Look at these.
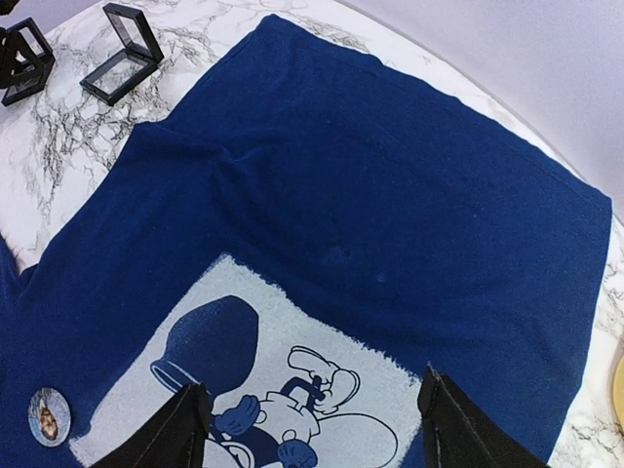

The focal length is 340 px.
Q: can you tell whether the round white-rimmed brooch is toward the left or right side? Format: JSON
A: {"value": "left"}
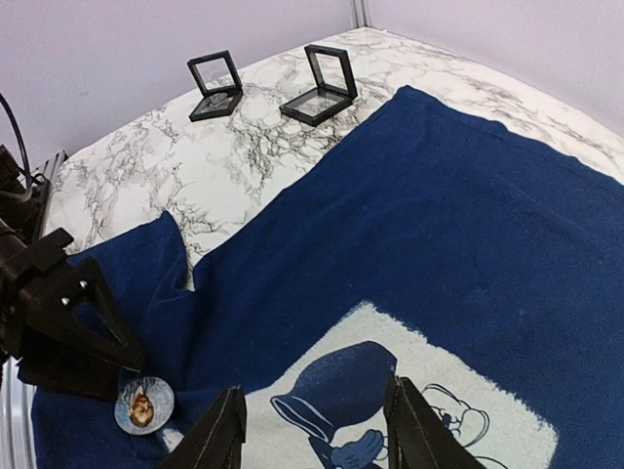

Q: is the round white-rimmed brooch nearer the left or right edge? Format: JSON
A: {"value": "left"}
